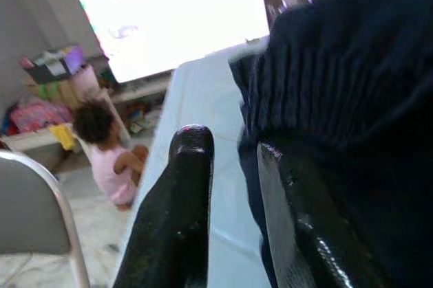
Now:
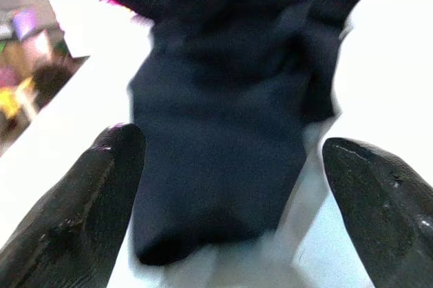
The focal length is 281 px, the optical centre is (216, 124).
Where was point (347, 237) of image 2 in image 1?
out of view
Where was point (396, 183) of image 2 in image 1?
on the gripper
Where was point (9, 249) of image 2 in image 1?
on the gripper
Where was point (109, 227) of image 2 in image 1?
on the gripper
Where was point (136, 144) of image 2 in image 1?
on the gripper
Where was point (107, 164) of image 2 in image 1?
on the gripper
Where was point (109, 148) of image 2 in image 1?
on the gripper
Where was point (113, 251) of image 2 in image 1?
on the gripper
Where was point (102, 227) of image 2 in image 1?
on the gripper
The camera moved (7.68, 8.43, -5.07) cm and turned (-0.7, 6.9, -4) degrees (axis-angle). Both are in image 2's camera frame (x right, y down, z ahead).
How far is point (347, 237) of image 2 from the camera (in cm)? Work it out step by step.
In image 1: out of view, so can't triangulate
Estimated depth ≈ 10.7 cm
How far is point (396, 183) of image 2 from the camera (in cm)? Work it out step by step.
In image 1: it moves with the camera, so can't triangulate
Estimated depth ≈ 6.6 cm
